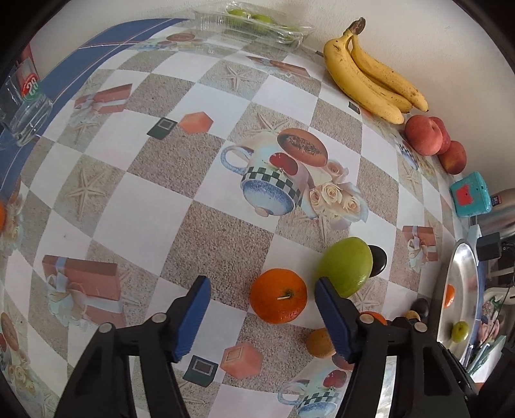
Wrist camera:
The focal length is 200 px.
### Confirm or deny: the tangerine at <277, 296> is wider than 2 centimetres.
Yep.

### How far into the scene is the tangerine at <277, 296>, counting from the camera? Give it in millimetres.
109 millimetres.

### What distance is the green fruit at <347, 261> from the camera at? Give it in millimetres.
122 millimetres.

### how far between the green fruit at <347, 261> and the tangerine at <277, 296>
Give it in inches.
2.1 inches.

